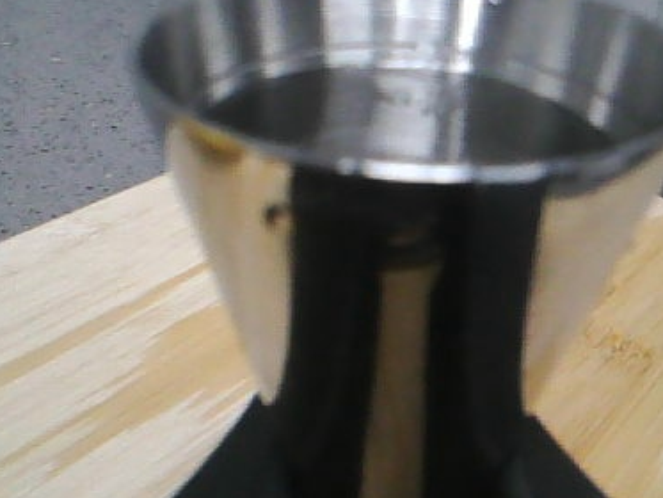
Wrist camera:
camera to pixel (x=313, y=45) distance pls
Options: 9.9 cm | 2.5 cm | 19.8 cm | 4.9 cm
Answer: 9.9 cm
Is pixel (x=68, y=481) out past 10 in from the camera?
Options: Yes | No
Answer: No
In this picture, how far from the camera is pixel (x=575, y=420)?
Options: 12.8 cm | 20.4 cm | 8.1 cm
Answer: 20.4 cm
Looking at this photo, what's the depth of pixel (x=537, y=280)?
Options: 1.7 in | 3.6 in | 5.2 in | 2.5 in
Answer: 2.5 in
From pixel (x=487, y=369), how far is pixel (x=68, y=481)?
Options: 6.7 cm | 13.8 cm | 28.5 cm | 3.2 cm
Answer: 13.8 cm
